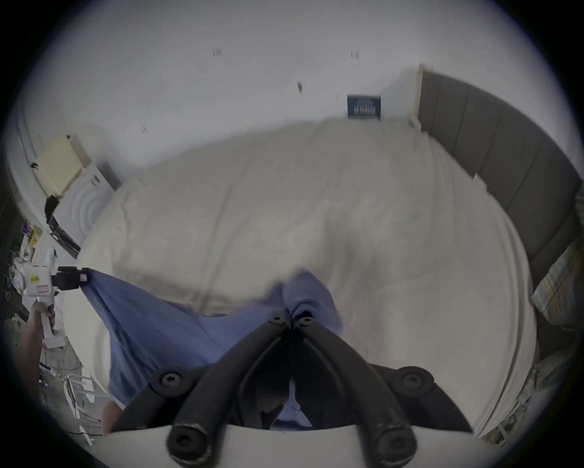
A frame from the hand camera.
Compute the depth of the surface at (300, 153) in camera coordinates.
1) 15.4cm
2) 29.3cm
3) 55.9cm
3
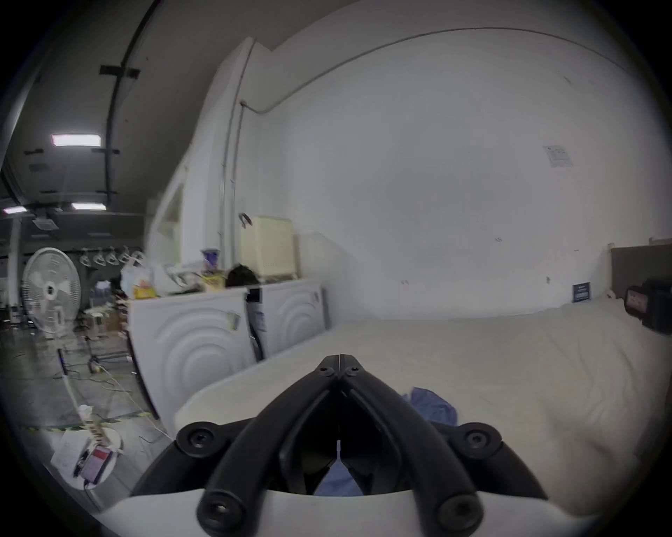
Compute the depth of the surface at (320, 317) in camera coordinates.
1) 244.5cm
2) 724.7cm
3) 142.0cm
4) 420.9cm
3
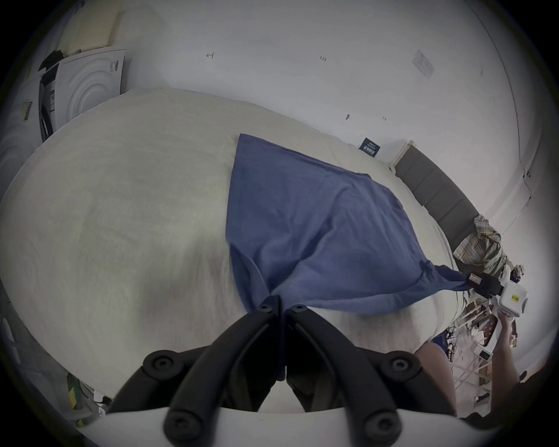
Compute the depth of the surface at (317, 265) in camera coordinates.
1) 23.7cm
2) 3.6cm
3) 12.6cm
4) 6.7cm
1
